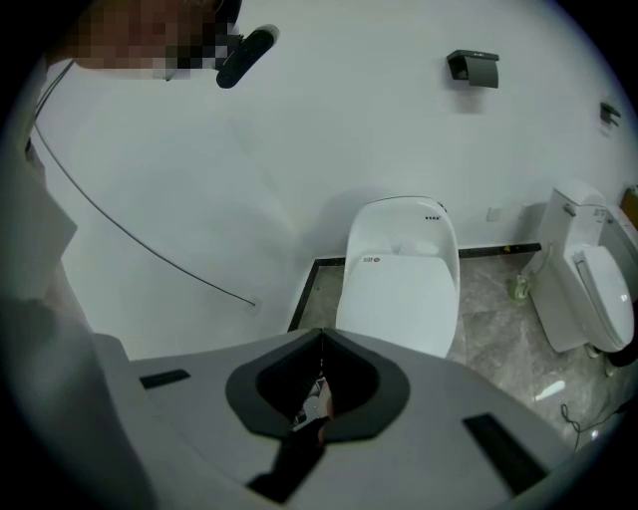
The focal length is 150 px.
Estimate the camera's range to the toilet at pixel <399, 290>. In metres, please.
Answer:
0.444 metres
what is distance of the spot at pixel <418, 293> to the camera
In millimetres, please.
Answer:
413 millimetres
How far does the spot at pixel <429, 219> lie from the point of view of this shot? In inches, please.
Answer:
17.4 inches
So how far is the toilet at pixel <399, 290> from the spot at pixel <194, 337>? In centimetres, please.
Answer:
75.9 centimetres
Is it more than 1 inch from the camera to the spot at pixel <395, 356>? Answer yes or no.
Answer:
Yes
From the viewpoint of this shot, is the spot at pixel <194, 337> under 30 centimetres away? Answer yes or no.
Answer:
No
